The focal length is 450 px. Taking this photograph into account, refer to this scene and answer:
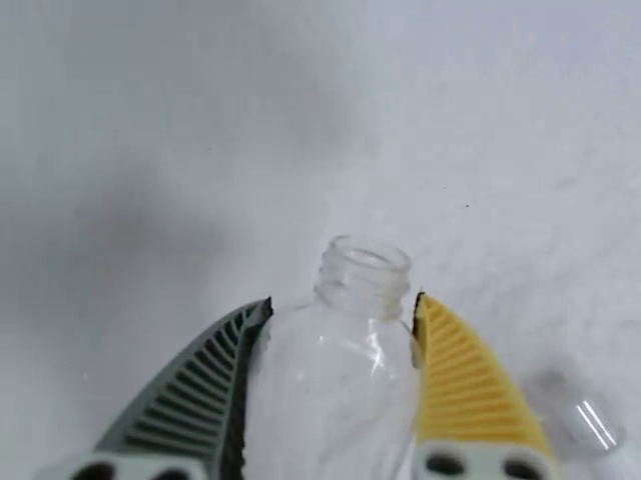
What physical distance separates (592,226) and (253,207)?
0.457 feet

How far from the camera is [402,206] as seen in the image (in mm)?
185

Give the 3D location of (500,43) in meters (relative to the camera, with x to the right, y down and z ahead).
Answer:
(0.070, -0.079, 0.180)

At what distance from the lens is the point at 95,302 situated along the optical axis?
18.6 centimetres

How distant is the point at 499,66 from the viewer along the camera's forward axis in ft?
0.593

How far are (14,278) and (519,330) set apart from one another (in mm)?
209

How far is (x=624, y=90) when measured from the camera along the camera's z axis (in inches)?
7.19

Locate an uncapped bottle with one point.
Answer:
(345, 384)

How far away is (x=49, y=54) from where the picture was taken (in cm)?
17.6

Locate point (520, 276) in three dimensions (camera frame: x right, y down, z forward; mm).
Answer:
(82, 15, 188)

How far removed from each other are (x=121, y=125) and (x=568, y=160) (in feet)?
0.590

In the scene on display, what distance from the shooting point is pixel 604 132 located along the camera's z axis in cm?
18.4

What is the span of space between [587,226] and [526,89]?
62 millimetres

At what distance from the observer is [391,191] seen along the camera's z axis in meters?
0.184

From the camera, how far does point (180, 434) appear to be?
0.083 metres
